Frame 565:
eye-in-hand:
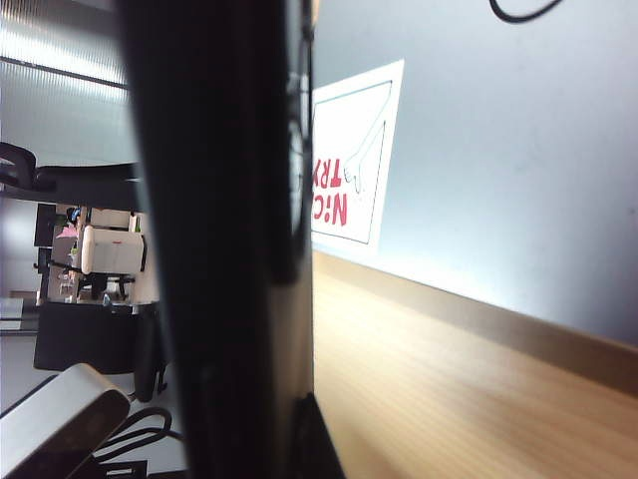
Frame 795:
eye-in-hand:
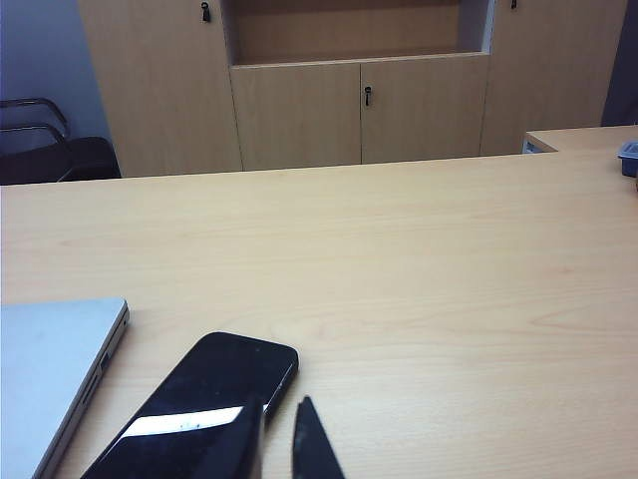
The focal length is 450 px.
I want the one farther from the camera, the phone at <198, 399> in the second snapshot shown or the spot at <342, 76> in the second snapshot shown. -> the spot at <342, 76> in the second snapshot shown
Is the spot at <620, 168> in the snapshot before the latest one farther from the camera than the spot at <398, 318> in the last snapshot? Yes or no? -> no
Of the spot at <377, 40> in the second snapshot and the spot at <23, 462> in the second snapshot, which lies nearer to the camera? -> the spot at <23, 462> in the second snapshot
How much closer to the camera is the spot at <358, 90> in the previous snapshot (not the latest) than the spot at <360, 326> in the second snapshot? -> 135 millimetres
